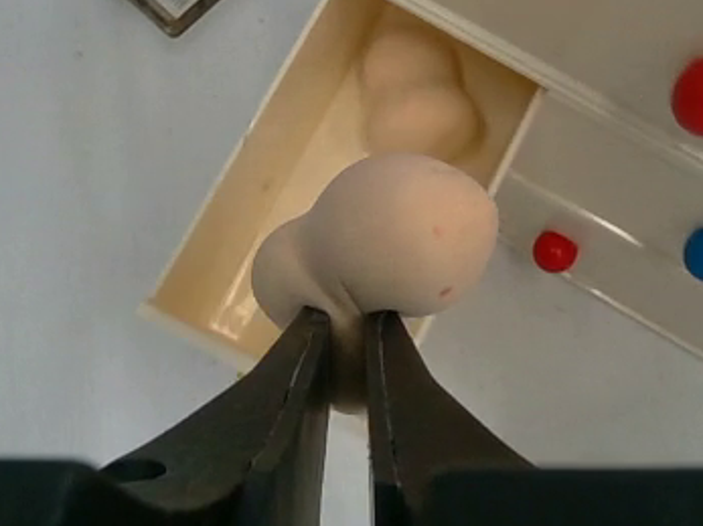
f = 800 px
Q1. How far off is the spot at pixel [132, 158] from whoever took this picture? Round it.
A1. 39 cm

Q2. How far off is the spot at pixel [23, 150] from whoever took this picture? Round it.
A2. 39 cm

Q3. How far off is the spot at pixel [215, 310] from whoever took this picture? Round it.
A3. 25 cm

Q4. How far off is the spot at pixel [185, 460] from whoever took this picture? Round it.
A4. 8 cm

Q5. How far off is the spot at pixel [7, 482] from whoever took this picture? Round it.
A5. 3 cm

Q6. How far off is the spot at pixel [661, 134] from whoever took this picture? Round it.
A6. 22 cm

